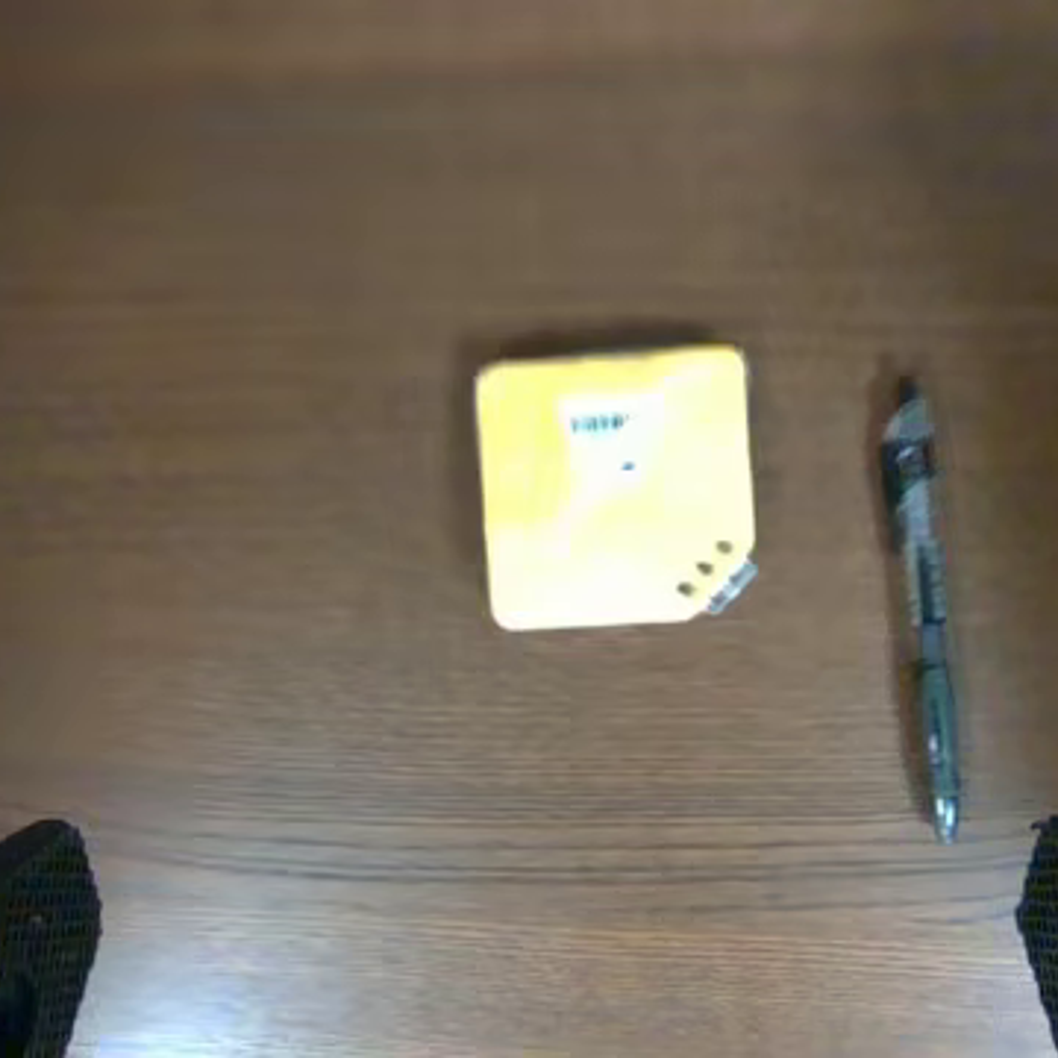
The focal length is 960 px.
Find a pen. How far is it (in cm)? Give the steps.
Location: (912, 430)
Edge pixels: (902, 383), (941, 843)
Span in the image = sqrt((941 - 902)**2 + (843 - 383)**2) = 462 px
Physical span ~ 14.2 cm
Depth = focal length * physical span / span in the image = 960 * 14.2 / 462 = 29.5 cm
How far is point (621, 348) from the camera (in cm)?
29.6
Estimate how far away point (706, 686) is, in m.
0.301
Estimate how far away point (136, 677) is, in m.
0.323
